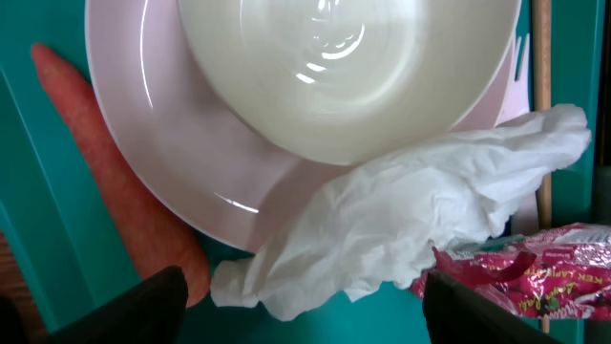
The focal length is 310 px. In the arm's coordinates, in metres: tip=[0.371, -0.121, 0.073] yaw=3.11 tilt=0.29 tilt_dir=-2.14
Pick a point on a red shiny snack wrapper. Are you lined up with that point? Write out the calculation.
Red shiny snack wrapper: at (541, 272)
Where the gripper would land: (296, 256)
Offset right in the picture ≈ 0.147 m
Offset up in the picture ≈ -0.039 m
Picture right, in the arm's axes = (cos(yaw), sin(yaw)) = (cos(3.11), sin(3.11)) = (-1.000, 0.032)
Picture up, in the arm's axes = (-sin(yaw), cos(yaw)) = (-0.032, -1.000)
Move = offset right * picture right + offset up * picture up = 0.147 * (-1.000, 0.032) + (-0.039) * (-0.032, -1.000) = (-0.146, 0.044) m
New position = tip + move = (0.371, -0.121) + (-0.146, 0.044) = (0.225, -0.077) m
Length of the move = sqrt((-0.146)^2 + 0.044^2) = 0.152 m
Lined up (within 0.02 m)? 0.152 >= 0.02, so no
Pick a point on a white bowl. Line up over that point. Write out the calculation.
White bowl: at (350, 76)
Where the gripper would land: (296, 256)
Offset right in the picture ≈ 0.033 m
Offset up in the picture ≈ 0.068 m
Picture right, in the arm's axes = (cos(yaw), sin(yaw)) = (cos(3.11), sin(3.11)) = (-1.000, 0.032)
Picture up, in the arm's axes = (-sin(yaw), cos(yaw)) = (-0.032, -1.000)
Move = offset right * picture right + offset up * picture up = 0.033 * (-1.000, 0.032) + 0.068 * (-0.032, -1.000) = (-0.035, -0.067) m
New position = tip + move = (0.371, -0.121) + (-0.035, -0.067) = (0.336, -0.188) m
Length of the move = sqrt((-0.035)^2 + (-0.067)^2) = 0.076 m
Lined up before moving (within 0.02 m)? 0.076 >= 0.02, so no
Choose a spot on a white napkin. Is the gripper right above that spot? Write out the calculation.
White napkin: at (435, 195)
Where the gripper would land: (296, 256)
Offset right in the picture ≈ 0.049 m
Offset up in the picture ≈ 0.023 m
Picture right, in the arm's axes = (cos(yaw), sin(yaw)) = (cos(3.11), sin(3.11)) = (-1.000, 0.032)
Picture up, in the arm's axes = (-sin(yaw), cos(yaw)) = (-0.032, -1.000)
Move = offset right * picture right + offset up * picture up = 0.049 * (-1.000, 0.032) + 0.023 * (-0.032, -1.000) = (-0.050, -0.021) m
New position = tip + move = (0.371, -0.121) + (-0.050, -0.021) = (0.321, -0.142) m
Length of the move = sqrt((-0.050)^2 + (-0.021)^2) = 0.054 m
Lined up (within 0.02 m)? 0.054 >= 0.02, so no
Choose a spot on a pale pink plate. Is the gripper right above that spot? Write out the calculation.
Pale pink plate: at (234, 184)
Where the gripper would land: (296, 256)
Offset right in the picture ≈ -0.025 m
Offset up in the picture ≈ 0.015 m
Picture right, in the arm's axes = (cos(yaw), sin(yaw)) = (cos(3.11), sin(3.11)) = (-1.000, 0.032)
Picture up, in the arm's axes = (-sin(yaw), cos(yaw)) = (-0.032, -1.000)
Move = offset right * picture right + offset up * picture up = -0.025 * (-1.000, 0.032) + 0.015 * (-0.032, -1.000) = (0.025, -0.016) m
New position = tip + move = (0.371, -0.121) + (0.025, -0.016) = (0.396, -0.137) m
Length of the move = sqrt(0.025^2 + (-0.016)^2) = 0.030 m
Lined up (within 0.02 m)? 0.030 >= 0.02, so no
